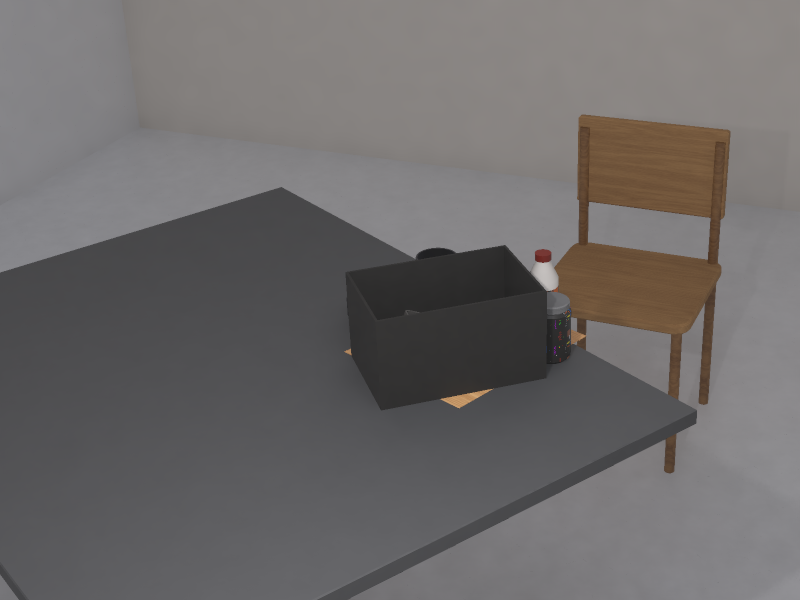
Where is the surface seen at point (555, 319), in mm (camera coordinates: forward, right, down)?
(2301, 270, 34)

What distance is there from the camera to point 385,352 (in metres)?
2.190

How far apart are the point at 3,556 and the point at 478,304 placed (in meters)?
0.843

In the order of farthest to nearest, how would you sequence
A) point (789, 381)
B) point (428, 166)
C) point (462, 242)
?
point (428, 166) > point (462, 242) > point (789, 381)

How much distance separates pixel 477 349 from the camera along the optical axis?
7.345ft

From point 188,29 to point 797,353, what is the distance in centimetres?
319.1

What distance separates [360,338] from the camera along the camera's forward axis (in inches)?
90.59

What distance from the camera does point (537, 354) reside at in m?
2.278

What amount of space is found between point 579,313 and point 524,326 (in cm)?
129.1

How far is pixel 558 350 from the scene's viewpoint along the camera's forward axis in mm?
2330

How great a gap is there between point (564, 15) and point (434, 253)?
2.836m

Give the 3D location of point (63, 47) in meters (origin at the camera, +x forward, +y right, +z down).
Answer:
(5.771, -1.468, -1.102)

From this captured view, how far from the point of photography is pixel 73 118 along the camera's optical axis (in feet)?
19.382

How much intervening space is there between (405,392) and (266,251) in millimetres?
714

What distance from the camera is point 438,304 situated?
2.409m

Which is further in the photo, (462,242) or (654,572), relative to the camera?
(462,242)

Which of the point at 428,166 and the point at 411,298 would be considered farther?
the point at 428,166

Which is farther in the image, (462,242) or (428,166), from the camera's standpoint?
(428,166)

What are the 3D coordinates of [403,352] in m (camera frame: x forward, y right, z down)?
(2.200, 0.006, 0.087)

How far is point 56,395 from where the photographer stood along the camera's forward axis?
2.332 m

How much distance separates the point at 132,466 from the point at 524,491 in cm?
62.9

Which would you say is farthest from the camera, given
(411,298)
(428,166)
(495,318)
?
(428,166)

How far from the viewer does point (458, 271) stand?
2391 millimetres
